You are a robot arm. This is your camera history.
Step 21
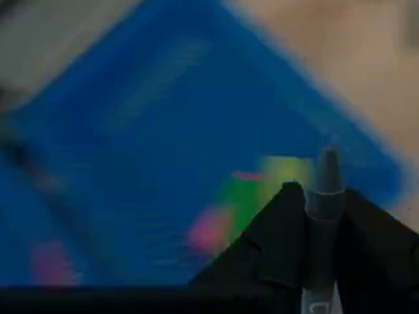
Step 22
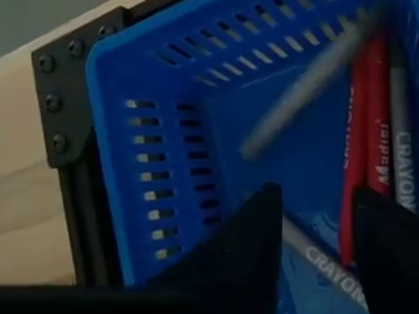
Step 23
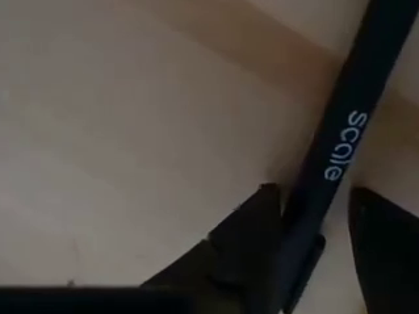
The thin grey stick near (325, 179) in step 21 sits 8.7 cm from the camera.
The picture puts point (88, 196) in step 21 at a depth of 23.6 cm.
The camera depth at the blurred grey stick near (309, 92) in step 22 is 15.8 cm.
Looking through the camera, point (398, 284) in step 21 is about 5.8 cm away.
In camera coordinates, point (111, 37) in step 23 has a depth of 10.3 cm.
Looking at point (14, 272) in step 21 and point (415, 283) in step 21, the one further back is point (14, 272) in step 21.
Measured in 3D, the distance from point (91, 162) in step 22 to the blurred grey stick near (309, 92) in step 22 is 10.8 cm.
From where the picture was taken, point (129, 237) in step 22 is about 14.7 cm away.
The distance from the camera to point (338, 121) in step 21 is 18.7 cm.
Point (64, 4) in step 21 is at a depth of 139.2 cm.
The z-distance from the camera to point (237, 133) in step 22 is 18.4 cm.
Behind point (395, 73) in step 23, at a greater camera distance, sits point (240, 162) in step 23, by 2.1 cm.
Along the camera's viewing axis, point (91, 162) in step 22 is 21.0 cm out.
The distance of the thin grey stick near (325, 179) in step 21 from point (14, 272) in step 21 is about 23.0 cm.
